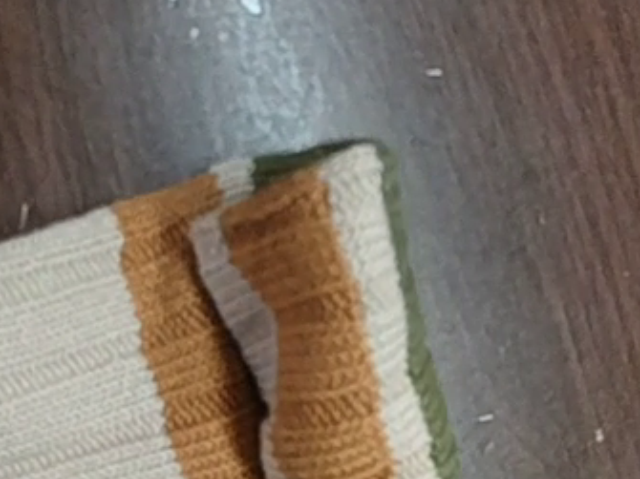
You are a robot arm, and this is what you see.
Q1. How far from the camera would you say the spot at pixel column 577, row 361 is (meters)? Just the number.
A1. 0.12

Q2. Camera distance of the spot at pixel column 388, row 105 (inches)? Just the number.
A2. 4

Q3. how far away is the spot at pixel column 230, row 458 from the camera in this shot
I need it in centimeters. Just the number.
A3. 9

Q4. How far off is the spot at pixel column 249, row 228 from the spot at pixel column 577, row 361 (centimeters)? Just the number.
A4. 8

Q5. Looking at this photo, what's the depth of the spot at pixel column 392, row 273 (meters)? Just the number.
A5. 0.08

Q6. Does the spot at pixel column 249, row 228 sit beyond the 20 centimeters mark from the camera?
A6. No.

